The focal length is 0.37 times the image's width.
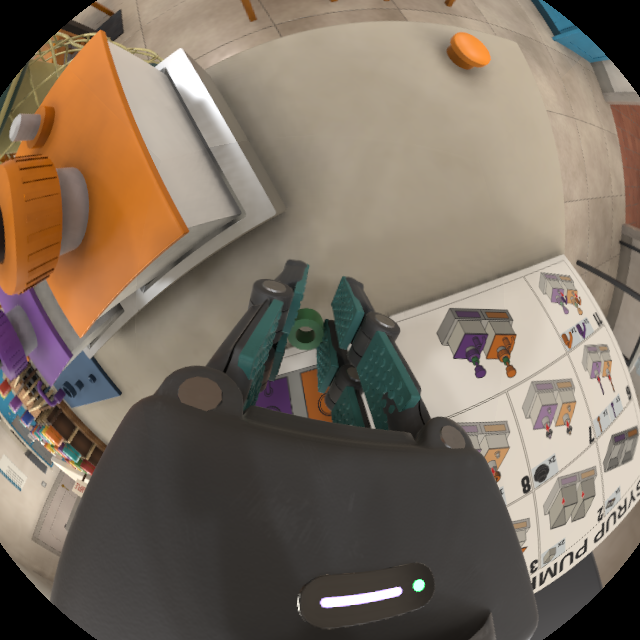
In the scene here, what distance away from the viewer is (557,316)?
13.9 cm

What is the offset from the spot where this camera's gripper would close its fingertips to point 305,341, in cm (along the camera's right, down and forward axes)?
(-0.5, 1.3, 1.5)

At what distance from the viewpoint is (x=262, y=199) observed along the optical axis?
106mm

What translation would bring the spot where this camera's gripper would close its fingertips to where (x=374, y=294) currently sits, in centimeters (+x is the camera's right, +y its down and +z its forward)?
(4.9, -2.1, 6.1)

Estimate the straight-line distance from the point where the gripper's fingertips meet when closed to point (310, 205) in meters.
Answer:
0.086

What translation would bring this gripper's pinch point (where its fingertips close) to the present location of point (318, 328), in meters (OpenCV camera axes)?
(0.003, 0.005, 0.008)

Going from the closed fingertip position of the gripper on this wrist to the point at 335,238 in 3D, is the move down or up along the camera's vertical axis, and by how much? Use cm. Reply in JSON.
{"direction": "up", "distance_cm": 6.1}

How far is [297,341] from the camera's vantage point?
0.141m

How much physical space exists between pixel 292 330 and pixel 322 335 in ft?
0.059

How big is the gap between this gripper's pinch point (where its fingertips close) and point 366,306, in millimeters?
37

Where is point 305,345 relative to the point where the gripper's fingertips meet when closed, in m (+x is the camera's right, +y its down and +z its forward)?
(-0.005, 0.015, 0.013)

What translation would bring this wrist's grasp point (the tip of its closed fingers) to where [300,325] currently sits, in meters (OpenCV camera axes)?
(-0.007, 0.003, 0.006)

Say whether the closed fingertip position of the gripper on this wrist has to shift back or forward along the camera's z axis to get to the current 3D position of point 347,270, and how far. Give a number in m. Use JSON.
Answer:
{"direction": "forward", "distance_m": 0.050}

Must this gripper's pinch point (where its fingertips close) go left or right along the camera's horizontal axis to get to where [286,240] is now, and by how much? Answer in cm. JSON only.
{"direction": "left", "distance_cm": 2.1}

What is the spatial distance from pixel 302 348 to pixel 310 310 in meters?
0.024

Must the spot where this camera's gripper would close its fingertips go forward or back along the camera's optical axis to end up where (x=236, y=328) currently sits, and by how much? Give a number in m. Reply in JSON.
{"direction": "back", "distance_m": 0.063}

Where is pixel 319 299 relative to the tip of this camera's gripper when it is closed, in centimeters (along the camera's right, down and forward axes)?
(0.4, -1.7, 6.2)

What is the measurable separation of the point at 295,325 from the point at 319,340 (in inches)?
0.69

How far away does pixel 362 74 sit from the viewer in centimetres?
10.2

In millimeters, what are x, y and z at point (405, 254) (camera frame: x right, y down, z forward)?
(68, -52, 173)
